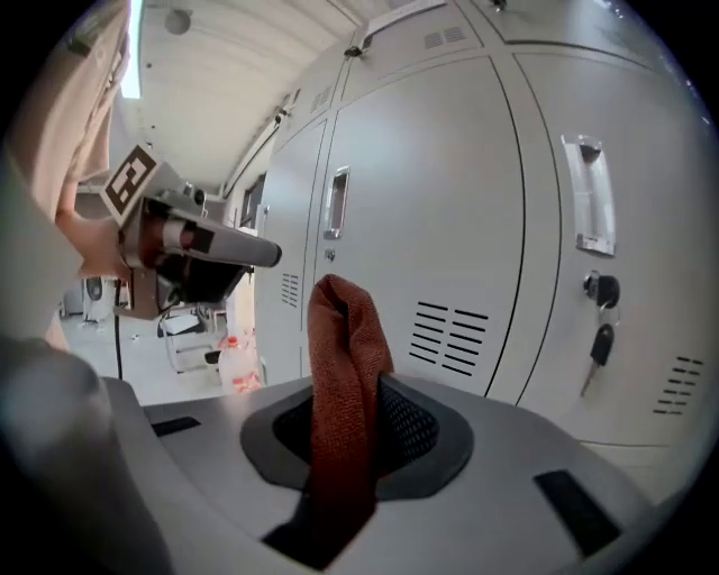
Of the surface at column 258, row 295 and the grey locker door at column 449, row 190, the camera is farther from the surface at column 258, row 295.
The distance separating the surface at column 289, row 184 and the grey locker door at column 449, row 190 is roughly 13.3 inches.
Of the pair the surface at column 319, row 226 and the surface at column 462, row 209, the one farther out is the surface at column 319, row 226.
